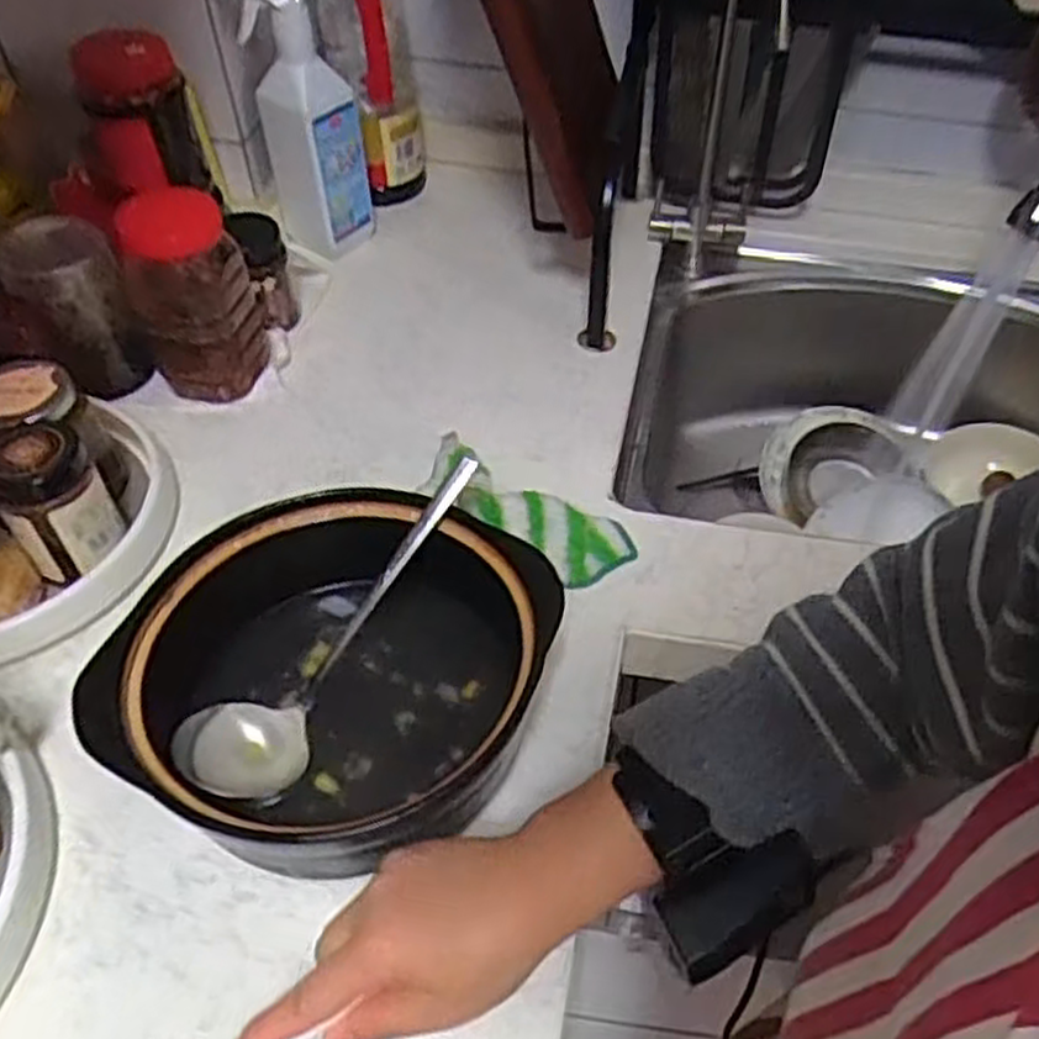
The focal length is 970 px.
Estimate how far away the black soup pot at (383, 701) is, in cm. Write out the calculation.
Opposite edges: (454, 502), (223, 846)
Physical span: about 24.1 cm
Apparent span = sqrt((454 - 223)^2 + (846 - 502)^2) = 414 px
Depth = focal length * physical span / apparent span = 970 * 24.1 / 414 = 56.5 cm
